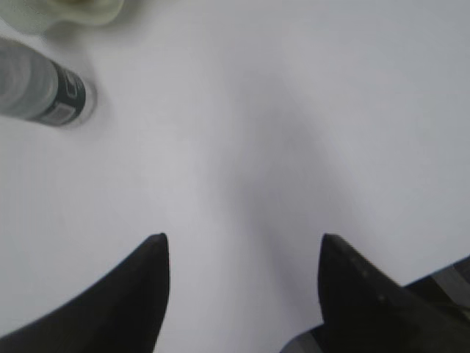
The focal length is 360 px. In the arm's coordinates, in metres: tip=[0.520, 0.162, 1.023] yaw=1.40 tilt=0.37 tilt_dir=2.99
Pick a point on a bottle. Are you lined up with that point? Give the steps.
Bottle: pixel (41, 92)
Where the gripper would land: (240, 198)
Offset right in the picture ≈ -0.152 m
Offset up in the picture ≈ 0.088 m
Picture right, in the arm's axes = (cos(yaw), sin(yaw)) = (cos(1.40), sin(1.40)) = (0.170, 0.985)
Picture up, in the arm's axes = (-sin(yaw), cos(yaw)) = (-0.985, 0.170)
Move = offset right × picture right + offset up × picture up = -0.152 × (0.170, 0.985) + 0.088 × (-0.985, 0.170) = (-0.113, -0.135) m
Goal = tip + move = (0.520, 0.162) + (-0.113, -0.135) = (0.407, 0.027) m
Length of the move = √((-0.113)² + (-0.135)²) = 0.176 m
Lined up (within 0.02 m)? 0.176 ≥ 0.02, so no
